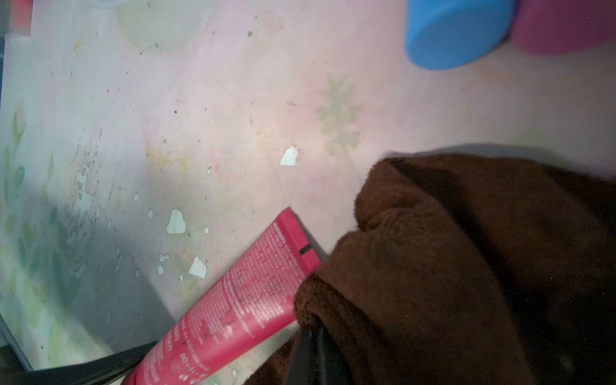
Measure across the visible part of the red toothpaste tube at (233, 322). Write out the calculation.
Physical size ≈ 3.9 cm
Edges: (204, 294), (256, 344)
Apparent size = √((256 - 204)² + (344 - 294)²) = 72 px
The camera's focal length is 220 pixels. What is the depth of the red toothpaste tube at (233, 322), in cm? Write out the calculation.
Depth = focal length × physical size / apparent size = 220 × 3.9 / 72 = 11.9 cm
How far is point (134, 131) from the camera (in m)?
0.180
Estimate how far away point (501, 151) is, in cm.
7.7
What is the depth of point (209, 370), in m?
0.119
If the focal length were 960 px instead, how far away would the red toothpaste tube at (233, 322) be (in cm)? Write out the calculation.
Depth = focal length × physical size / apparent size = 960 × 3.9 / 72 = 52.0 cm
